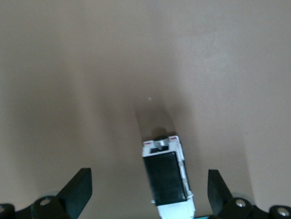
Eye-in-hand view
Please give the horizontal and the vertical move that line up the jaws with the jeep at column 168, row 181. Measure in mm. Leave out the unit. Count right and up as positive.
(15, -47)

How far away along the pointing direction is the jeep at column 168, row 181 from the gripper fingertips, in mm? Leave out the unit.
75

